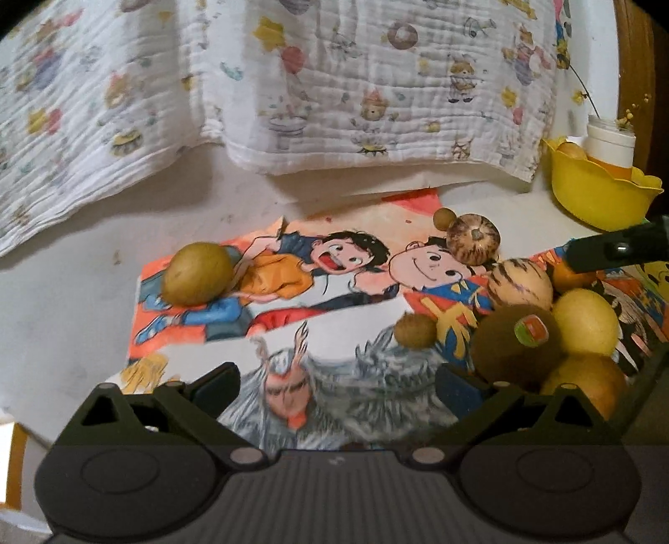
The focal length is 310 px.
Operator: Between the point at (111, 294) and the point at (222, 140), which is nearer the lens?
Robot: the point at (222, 140)
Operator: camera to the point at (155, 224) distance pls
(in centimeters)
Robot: about 29.9 cm
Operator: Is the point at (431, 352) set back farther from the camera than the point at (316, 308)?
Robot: no
